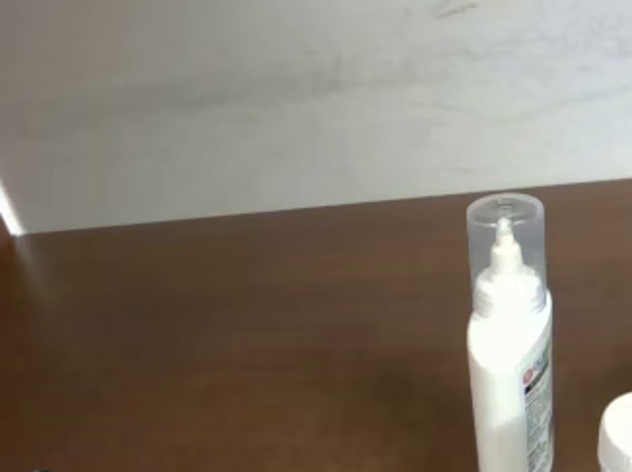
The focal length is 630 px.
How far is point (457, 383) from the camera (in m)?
0.382
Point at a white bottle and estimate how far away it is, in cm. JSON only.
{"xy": [510, 323], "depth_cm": 24.5}
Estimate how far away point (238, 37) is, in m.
0.595
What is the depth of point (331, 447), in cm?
35.3
